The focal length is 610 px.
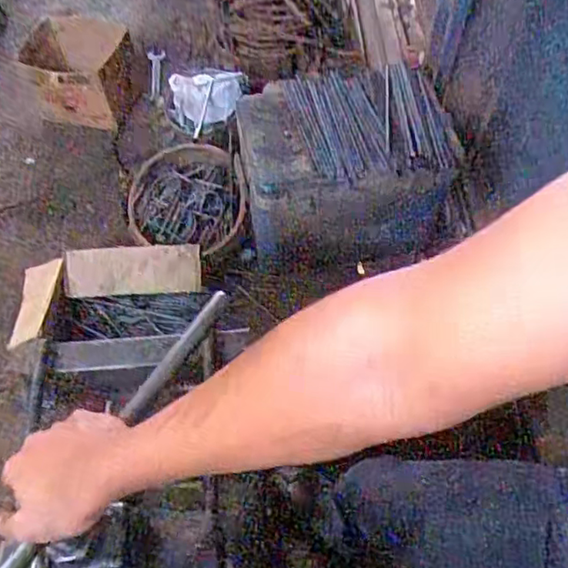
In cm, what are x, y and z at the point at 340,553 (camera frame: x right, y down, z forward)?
(5.9, 27.9, 62.7)

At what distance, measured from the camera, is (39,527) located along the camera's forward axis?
43.0cm

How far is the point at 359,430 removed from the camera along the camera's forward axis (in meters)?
0.324

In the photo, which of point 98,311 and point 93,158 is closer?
point 98,311

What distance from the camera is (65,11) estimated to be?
2521mm

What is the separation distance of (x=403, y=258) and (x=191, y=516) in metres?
1.035

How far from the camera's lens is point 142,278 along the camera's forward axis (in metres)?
1.482

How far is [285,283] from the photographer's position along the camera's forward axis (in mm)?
1584

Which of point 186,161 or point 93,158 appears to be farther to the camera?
point 93,158

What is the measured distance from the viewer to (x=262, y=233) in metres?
1.544

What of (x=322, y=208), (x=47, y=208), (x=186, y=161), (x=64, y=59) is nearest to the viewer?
(x=322, y=208)

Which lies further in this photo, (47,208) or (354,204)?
(47,208)

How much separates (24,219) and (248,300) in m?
0.786

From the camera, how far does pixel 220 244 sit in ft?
5.182

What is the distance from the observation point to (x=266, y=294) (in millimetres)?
1547

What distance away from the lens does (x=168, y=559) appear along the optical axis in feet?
1.996

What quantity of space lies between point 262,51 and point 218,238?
913mm

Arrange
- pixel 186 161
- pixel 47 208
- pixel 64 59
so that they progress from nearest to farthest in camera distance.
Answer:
pixel 186 161 → pixel 47 208 → pixel 64 59

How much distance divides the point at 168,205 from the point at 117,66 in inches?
21.22

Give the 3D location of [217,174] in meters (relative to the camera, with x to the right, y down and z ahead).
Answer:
(-0.171, -0.282, 1.557)

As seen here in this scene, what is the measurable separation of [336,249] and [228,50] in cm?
114.3

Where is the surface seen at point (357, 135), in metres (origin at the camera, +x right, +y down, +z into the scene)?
(0.165, -0.332, 1.359)

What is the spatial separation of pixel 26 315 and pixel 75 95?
2.505 ft
